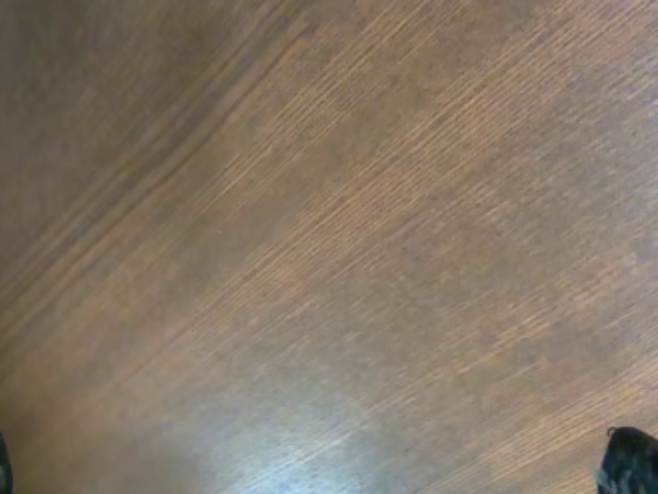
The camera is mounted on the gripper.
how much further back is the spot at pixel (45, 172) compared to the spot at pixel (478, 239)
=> Approx. 6.7 centimeters.
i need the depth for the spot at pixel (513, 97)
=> Approx. 27.4 centimeters.
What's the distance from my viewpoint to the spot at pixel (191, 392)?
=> Approx. 37.7 centimeters.
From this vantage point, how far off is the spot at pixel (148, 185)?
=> Approx. 34.3 centimeters.
